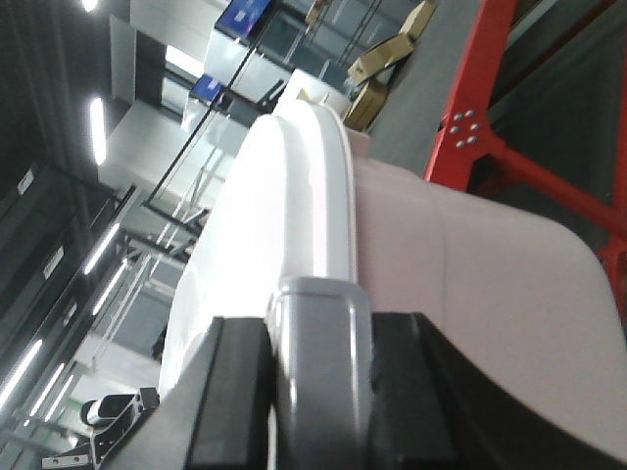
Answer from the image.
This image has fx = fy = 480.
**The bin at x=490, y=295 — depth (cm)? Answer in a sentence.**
The camera is 17 centimetres from the bin at x=490, y=295.

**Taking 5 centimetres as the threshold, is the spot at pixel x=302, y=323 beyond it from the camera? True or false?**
true

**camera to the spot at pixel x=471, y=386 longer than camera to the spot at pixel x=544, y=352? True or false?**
false

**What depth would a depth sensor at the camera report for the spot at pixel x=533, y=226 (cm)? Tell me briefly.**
Maybe 23 centimetres.

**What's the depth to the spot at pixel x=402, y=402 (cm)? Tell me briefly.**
Looks like 8 centimetres.

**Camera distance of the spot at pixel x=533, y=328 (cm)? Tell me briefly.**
Maybe 19 centimetres.

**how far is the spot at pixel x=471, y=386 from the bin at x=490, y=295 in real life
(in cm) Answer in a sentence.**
It comes to 10 centimetres.

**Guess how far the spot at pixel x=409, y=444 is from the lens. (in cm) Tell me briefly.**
7 centimetres, roughly.

